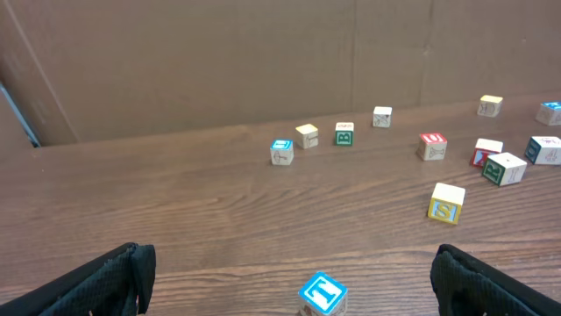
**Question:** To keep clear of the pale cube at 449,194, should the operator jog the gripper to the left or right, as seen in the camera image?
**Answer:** left

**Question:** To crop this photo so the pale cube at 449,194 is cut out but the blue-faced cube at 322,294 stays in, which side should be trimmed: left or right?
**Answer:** right

